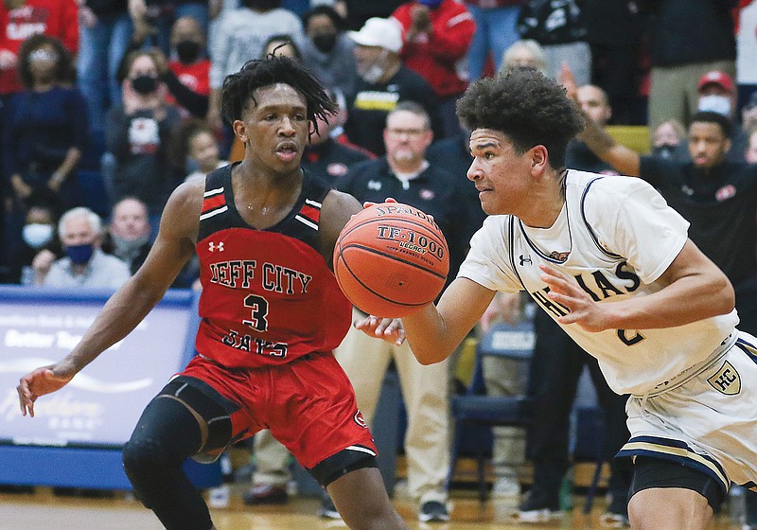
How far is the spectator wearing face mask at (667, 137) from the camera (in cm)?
1613.3
